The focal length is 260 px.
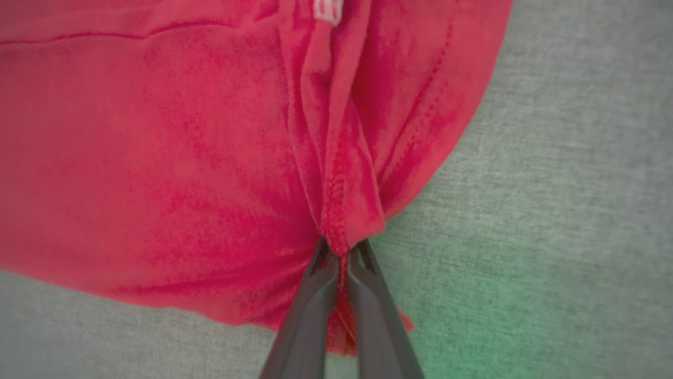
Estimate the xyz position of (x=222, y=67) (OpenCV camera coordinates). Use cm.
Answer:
(-3.8, -4.0, 8.5)

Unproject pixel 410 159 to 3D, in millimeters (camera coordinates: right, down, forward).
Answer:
(22, -9, 77)

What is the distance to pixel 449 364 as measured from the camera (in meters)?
0.082

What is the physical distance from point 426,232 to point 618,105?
66 mm

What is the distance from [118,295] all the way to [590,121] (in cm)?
17.7

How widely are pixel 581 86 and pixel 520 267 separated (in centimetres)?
5.5

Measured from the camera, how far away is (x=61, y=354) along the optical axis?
11.8 centimetres

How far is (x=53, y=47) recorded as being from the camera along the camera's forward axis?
0.309ft

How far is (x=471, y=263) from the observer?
0.079 meters

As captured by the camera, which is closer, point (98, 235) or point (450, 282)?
point (450, 282)

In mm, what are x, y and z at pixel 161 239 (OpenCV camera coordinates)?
(-65, 19, 97)

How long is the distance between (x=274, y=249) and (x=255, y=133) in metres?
0.040

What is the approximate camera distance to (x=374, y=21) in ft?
0.241

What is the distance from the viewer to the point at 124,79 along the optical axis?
9.2 cm

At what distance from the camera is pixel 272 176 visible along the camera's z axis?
0.087 meters

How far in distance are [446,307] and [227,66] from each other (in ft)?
0.344

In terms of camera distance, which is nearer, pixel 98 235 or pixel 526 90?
pixel 526 90

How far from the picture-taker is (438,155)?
7.6 cm

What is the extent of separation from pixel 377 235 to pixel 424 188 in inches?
0.81

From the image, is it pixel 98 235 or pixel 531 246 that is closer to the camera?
pixel 531 246

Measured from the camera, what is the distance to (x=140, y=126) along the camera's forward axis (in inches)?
3.68
